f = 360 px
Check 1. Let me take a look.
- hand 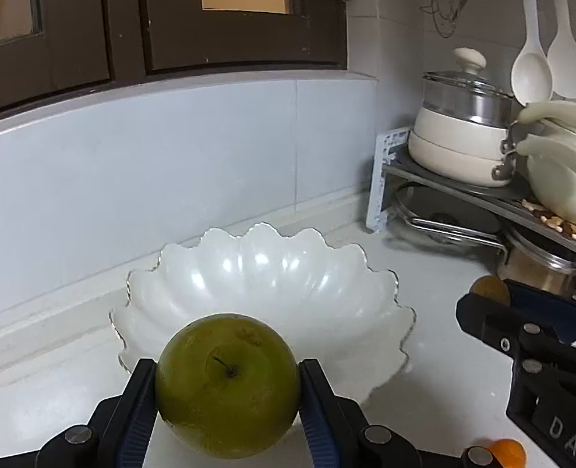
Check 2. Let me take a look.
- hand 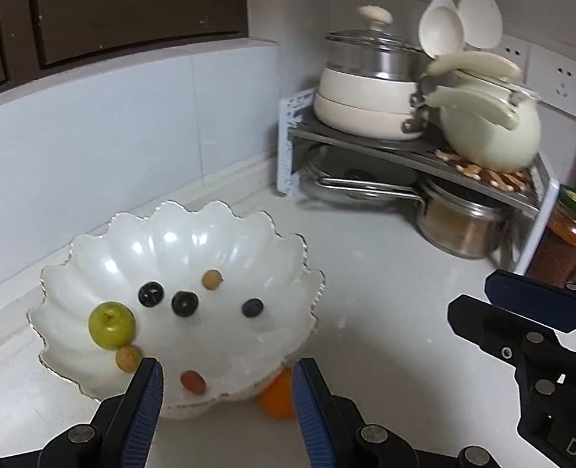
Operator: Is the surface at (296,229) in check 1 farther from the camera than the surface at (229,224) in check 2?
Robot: yes
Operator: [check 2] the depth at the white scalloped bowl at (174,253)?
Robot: 424 millimeters
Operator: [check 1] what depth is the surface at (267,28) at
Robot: 463 millimeters
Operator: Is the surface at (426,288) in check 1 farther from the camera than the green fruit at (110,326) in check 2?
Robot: yes
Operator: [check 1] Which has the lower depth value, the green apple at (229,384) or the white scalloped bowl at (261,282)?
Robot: the green apple
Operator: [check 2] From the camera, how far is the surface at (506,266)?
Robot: 481 millimeters
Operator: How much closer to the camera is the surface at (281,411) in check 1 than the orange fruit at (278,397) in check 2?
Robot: 174 millimeters
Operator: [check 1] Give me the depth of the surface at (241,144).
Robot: 433 millimeters
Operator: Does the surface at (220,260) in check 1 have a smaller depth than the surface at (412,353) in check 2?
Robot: no
